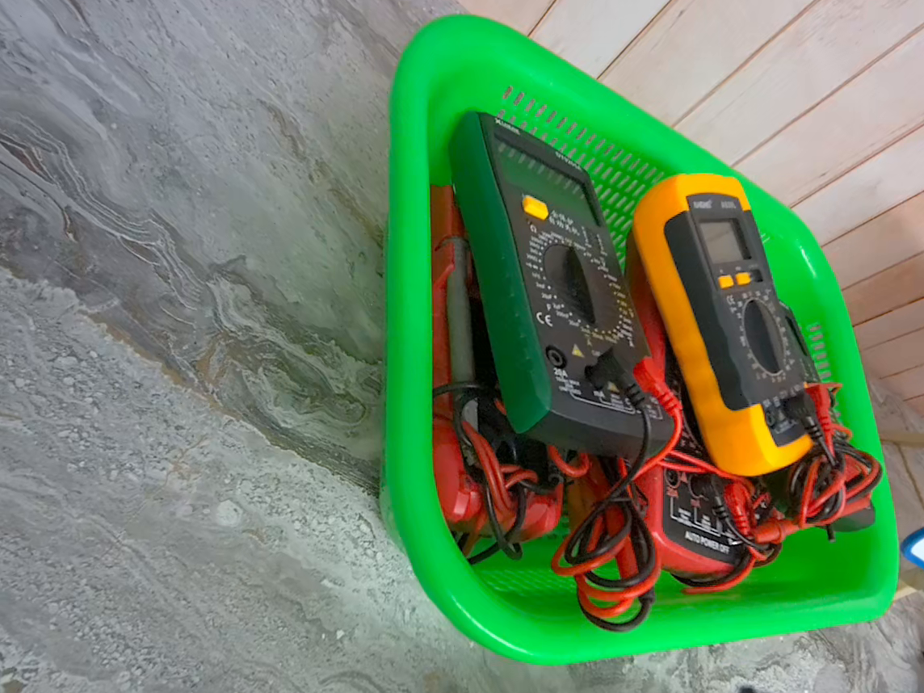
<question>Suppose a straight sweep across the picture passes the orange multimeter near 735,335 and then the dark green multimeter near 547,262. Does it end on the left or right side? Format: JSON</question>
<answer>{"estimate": "left"}</answer>
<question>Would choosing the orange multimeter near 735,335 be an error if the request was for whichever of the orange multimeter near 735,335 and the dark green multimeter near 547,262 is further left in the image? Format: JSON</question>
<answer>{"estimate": "yes"}</answer>
